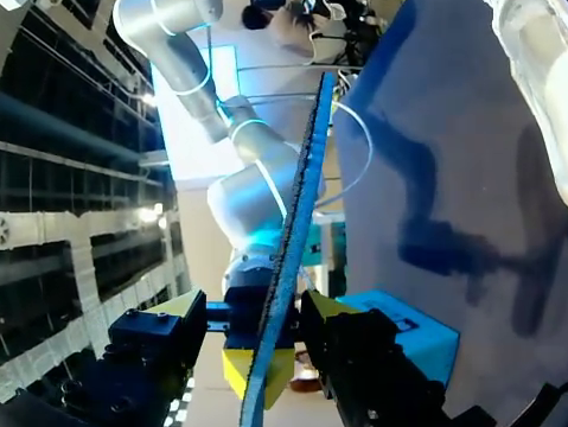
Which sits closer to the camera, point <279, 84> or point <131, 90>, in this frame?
point <279, 84>
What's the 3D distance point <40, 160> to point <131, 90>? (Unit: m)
3.12
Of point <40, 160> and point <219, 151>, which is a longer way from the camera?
point <40, 160>
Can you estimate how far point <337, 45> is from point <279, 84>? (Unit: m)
0.61
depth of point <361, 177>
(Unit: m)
0.79
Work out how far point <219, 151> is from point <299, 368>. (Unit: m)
2.00
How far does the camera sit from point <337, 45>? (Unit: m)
1.63
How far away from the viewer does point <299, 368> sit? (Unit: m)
1.95
